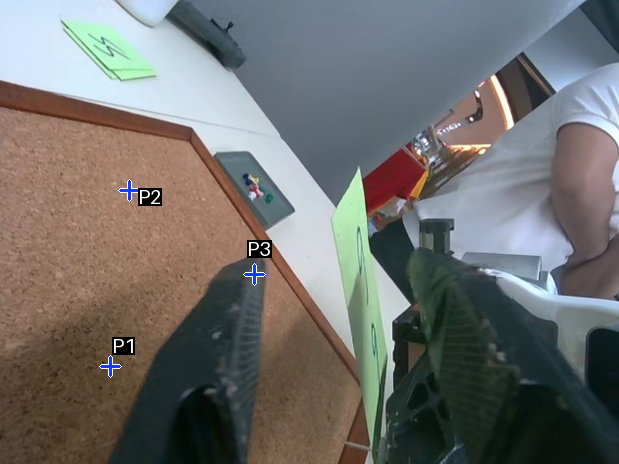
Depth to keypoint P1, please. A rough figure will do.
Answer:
The depth is 0.15 m.
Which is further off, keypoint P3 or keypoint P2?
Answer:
That's keypoint P2.
